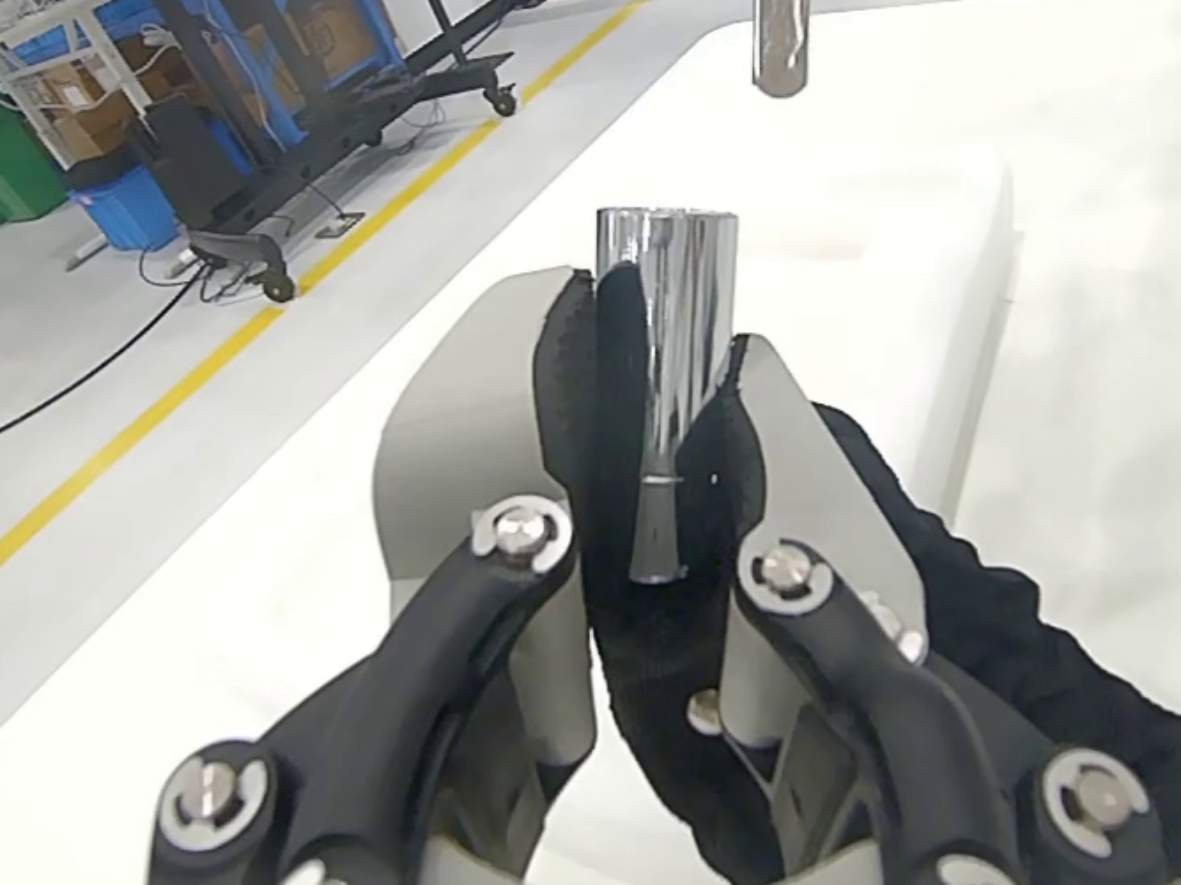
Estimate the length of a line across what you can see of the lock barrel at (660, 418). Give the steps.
True size ≈ 5.0 cm
Edge pixels: (654, 580), (668, 208)
Size in pixels = sqrt((668 - 654)^2 + (580 - 208)^2) = 372 px
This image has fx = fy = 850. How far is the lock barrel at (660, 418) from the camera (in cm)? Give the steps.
Distance from the camera = focal length * true size / size in pixels = 850 * 5.0 / 372 = 11.4 cm
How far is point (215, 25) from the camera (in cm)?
248.0
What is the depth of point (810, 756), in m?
0.082
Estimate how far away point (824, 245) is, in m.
0.371
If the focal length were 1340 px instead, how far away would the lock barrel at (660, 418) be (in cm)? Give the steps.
Distance from the camera = focal length * true size / size in pixels = 1340 * 5.0 / 372 = 18.0 cm
